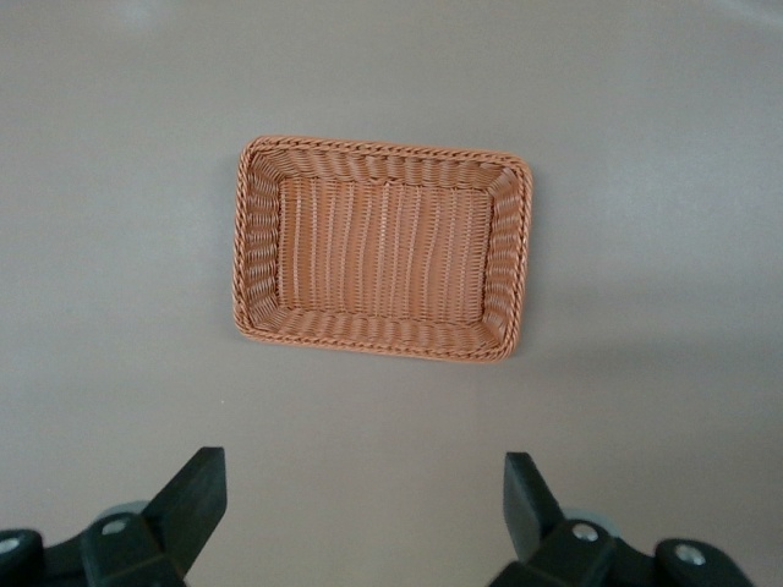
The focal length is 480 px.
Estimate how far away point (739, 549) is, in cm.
62.9
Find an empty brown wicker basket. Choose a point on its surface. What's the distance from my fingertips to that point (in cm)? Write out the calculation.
Where the fingertips would meet: pixel (365, 477), depth ≈ 16.4 cm
Empty brown wicker basket: pixel (385, 149), depth ≈ 54.9 cm
Forward = object depth - fingertip depth = 54.9 - 16.4 = 38.5 cm
Right of the fingertips ≈ 0.0 cm
Down from the fingertips ≈ -23.5 cm
Straight-line distance = √(forward² + right² + down²) = √(38.5² + 0.0² + (-23.5)²) = 45.1 cm
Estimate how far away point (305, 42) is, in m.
0.60
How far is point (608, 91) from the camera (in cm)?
58.3
